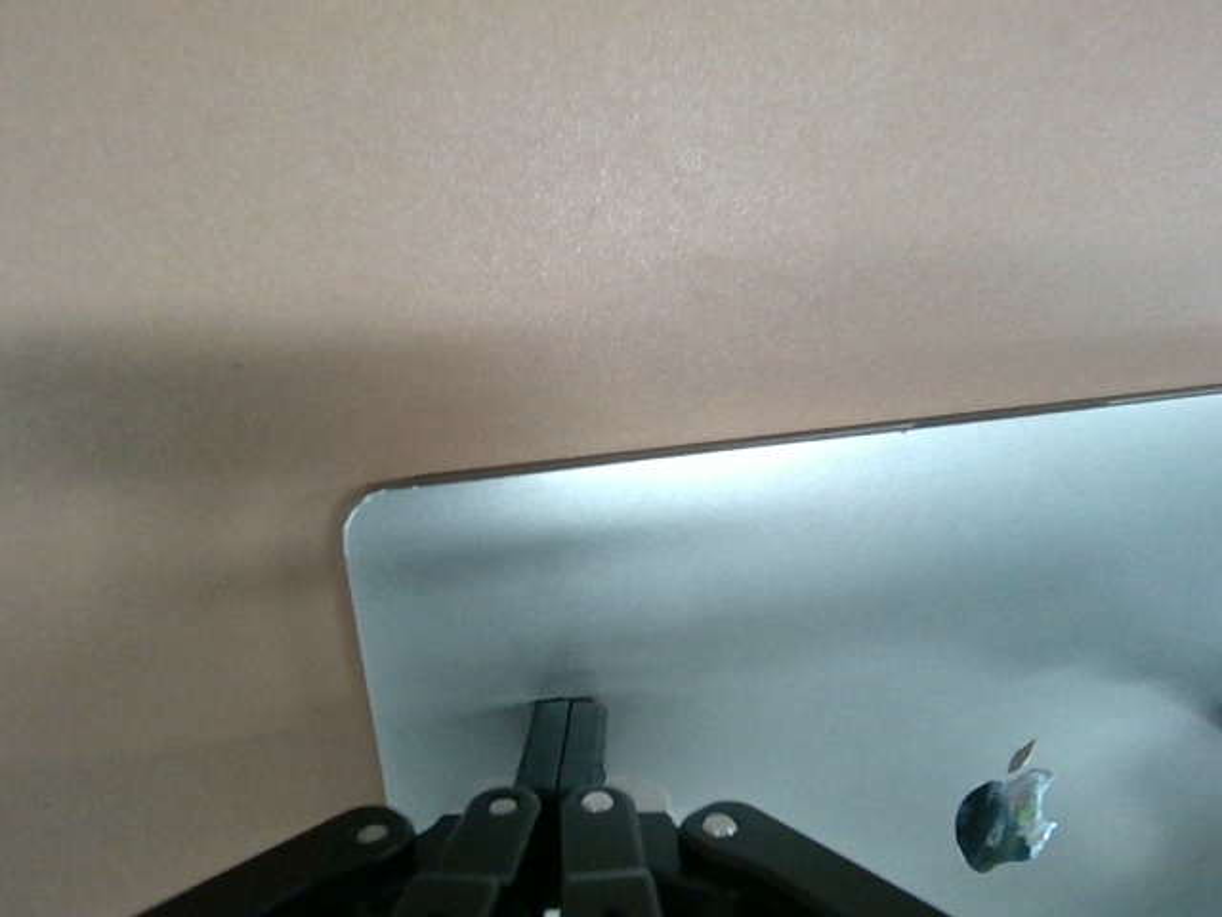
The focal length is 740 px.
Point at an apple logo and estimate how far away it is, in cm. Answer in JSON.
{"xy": [1003, 826], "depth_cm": 20.6}
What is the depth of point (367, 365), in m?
0.145
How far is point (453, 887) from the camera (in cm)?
9.1
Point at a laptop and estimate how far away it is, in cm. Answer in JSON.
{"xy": [829, 631], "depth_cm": 17.8}
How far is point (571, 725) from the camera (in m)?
0.149
